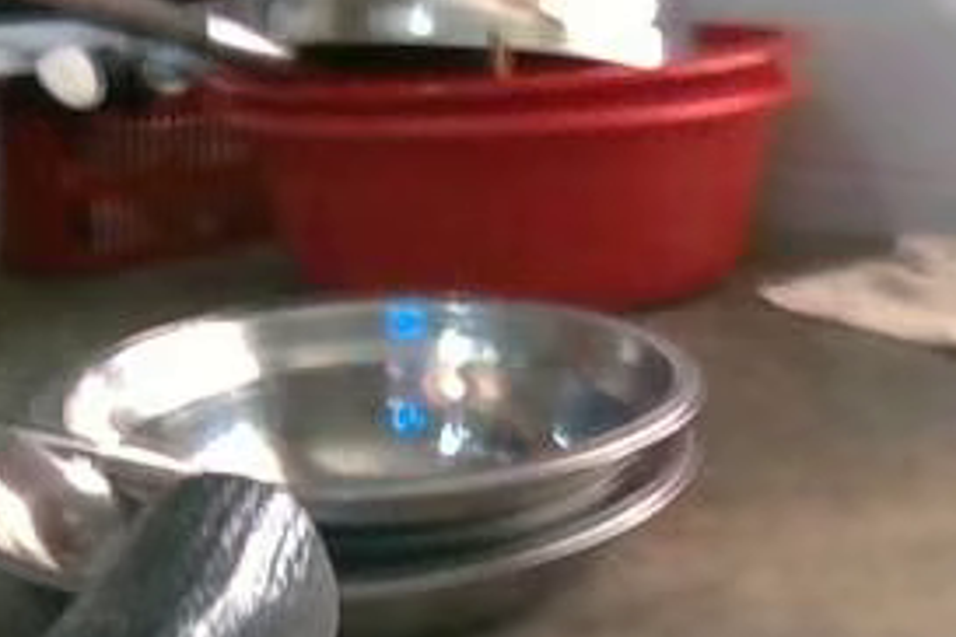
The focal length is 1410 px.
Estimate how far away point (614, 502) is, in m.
0.326
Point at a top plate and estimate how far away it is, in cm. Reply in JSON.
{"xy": [407, 407], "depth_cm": 39.4}
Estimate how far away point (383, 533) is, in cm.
29.1
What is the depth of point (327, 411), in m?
0.395
